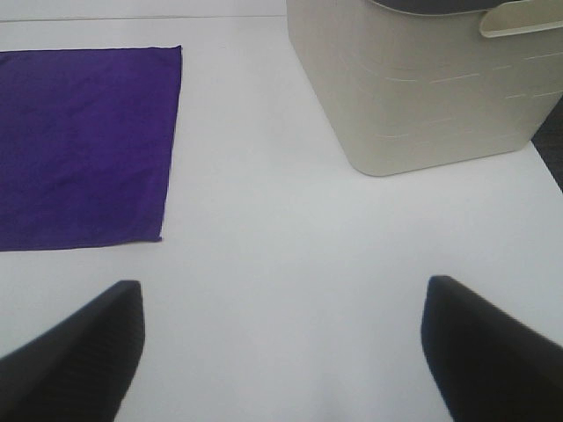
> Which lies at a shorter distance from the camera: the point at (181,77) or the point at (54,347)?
the point at (54,347)
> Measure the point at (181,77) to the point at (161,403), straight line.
Around 15.2 in.
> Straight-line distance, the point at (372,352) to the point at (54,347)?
Close to 11.7 in.
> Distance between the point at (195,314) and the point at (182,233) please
My estimate is 3.2 in.
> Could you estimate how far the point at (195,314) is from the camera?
14.1 in or so.
